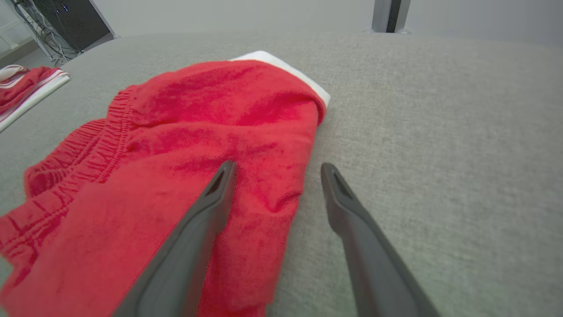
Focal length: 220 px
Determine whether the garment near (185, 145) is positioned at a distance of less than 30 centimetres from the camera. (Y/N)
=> Y
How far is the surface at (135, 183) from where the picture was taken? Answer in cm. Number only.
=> 10.5
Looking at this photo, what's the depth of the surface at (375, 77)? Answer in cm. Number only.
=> 18.2
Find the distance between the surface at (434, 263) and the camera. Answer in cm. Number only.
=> 9.1
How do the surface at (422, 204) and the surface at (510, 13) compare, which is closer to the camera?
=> surface at (422, 204)
